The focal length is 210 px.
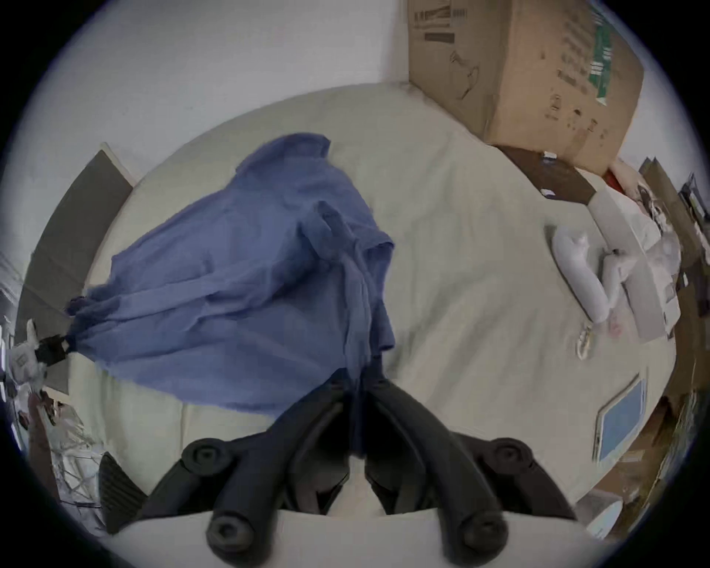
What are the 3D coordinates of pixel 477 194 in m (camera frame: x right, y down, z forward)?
(0.154, -0.114, 0.220)

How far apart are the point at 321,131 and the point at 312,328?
1.252 feet

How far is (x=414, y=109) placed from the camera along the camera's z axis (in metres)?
0.362

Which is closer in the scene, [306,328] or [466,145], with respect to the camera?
[306,328]

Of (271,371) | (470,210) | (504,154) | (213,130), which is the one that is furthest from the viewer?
(213,130)

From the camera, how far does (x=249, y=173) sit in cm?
27.6

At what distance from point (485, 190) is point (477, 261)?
119mm

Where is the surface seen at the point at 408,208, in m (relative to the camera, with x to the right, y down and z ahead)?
(0.059, -0.084, 0.219)

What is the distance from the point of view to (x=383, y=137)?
0.986ft

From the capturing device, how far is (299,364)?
162 mm

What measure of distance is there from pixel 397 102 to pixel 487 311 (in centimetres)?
53.3

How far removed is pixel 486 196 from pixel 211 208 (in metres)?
0.396

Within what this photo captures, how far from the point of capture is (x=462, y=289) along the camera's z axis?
0.172 m

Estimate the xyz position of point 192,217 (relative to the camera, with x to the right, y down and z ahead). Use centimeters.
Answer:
(-26.7, -11.0, 26.8)

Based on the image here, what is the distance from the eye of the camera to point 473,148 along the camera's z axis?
269 mm

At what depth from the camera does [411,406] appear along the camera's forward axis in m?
0.070

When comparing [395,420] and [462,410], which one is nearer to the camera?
[395,420]

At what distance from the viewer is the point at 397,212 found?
0.218 m

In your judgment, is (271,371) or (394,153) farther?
(394,153)

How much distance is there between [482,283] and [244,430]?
26.2cm

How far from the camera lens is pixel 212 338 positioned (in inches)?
6.89

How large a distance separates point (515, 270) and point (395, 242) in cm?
13.2

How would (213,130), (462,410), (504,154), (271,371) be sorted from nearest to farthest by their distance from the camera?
(462,410), (271,371), (504,154), (213,130)
